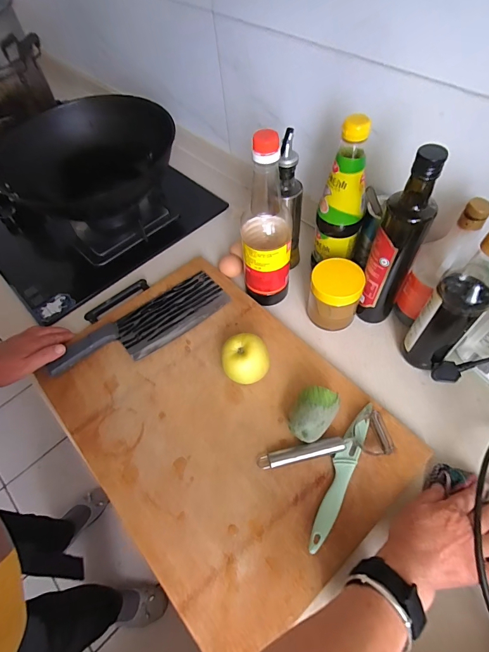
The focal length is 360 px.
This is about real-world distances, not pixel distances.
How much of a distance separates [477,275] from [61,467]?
1385mm

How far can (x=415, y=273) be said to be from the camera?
1.679 ft

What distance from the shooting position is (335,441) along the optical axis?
45.7 centimetres

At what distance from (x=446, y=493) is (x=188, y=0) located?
2.889 ft

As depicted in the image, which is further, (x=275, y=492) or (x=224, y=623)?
(x=275, y=492)

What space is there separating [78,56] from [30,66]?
370 mm

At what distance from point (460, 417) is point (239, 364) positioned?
31.7 cm

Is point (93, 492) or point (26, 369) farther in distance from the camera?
point (93, 492)

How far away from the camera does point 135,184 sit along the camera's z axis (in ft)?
1.956

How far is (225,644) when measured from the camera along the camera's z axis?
1.194 ft

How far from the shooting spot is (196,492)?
0.449 m

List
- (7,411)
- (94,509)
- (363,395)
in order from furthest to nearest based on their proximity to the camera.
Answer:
(7,411) > (94,509) > (363,395)

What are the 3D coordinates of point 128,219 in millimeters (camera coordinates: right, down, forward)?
(-232, -215, 720)

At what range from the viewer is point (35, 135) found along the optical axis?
0.798m

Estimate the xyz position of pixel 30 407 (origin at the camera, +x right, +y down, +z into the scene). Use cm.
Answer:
(-83.4, 31.9, 139.3)

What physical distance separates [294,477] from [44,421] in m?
1.241

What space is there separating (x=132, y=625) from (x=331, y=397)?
0.946 meters

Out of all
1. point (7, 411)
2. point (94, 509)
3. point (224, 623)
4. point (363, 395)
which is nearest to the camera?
point (224, 623)

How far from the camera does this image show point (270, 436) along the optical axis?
1.584 feet

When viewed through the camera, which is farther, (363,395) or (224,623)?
(363,395)

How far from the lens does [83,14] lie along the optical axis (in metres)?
0.958

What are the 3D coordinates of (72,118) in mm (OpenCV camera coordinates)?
(-369, -447, 769)

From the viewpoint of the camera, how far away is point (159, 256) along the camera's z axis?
28.59 inches
